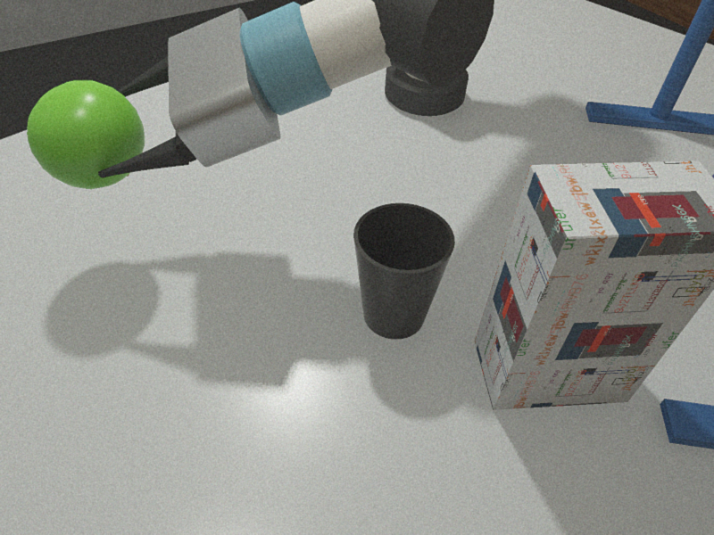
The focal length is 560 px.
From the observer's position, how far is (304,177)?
1.881ft

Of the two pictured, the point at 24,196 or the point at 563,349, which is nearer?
the point at 563,349

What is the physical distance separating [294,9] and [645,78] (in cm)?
56.9

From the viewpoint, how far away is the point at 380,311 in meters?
0.41

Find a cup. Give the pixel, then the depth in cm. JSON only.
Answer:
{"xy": [403, 249], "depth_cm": 43.9}

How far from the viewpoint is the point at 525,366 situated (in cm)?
35.8

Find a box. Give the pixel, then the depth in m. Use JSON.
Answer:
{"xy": [595, 281], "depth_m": 0.301}

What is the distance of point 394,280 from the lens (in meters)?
0.38

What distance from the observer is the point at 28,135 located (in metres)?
0.39

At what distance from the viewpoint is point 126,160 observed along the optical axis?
386 millimetres

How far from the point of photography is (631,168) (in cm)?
31.5

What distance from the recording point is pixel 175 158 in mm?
373

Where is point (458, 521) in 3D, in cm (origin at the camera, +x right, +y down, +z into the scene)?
(6.3, 15.7, 34.7)

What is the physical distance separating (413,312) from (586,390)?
0.430ft

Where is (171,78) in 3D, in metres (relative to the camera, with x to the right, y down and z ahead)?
(-0.126, -0.129, 0.380)

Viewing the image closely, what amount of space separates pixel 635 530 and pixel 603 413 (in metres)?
0.08

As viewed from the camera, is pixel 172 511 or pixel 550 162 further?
pixel 550 162

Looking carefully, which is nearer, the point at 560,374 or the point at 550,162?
the point at 560,374

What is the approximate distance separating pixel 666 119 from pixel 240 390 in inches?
22.46
